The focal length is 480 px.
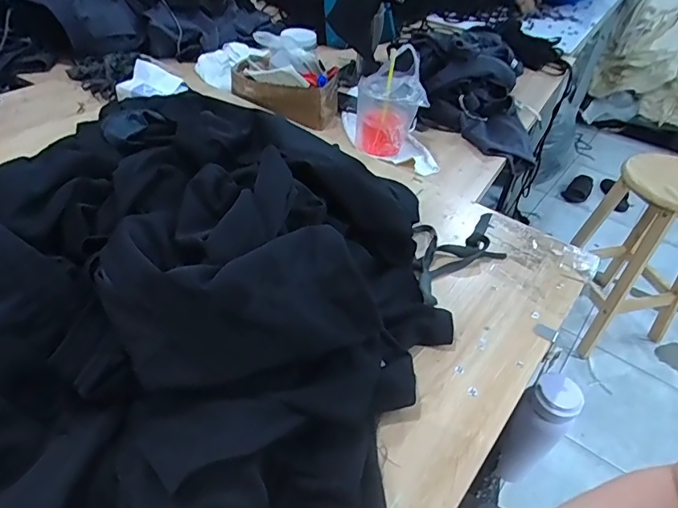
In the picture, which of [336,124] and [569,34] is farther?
[569,34]

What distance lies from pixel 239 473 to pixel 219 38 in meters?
1.19

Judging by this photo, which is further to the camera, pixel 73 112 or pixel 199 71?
pixel 199 71

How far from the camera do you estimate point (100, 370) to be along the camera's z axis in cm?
41.7

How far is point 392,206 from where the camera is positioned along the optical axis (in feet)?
2.14

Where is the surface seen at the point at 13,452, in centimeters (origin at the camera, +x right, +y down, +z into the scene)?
(-26.1, 15.9, 38.1)

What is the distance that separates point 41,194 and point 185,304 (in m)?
0.21

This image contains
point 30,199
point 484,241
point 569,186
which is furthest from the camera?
point 569,186

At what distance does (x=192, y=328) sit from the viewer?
0.40 meters

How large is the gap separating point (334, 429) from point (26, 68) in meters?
1.22

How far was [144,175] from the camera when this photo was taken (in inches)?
21.88

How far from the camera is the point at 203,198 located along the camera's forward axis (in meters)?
0.48

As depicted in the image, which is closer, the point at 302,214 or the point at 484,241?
the point at 302,214

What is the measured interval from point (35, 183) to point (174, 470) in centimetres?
31.5

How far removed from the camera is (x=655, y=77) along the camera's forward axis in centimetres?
212.1

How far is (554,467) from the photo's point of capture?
127.4 centimetres

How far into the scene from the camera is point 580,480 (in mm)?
1262

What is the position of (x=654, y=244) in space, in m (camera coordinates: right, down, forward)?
(0.887, -0.026, 1.337)

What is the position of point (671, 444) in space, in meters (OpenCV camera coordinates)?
(0.921, 0.530, 1.318)

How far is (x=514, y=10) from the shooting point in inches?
61.96

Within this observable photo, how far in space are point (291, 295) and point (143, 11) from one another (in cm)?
114.3

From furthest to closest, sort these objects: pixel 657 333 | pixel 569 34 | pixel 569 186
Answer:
pixel 569 186 → pixel 657 333 → pixel 569 34

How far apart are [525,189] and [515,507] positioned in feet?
3.61
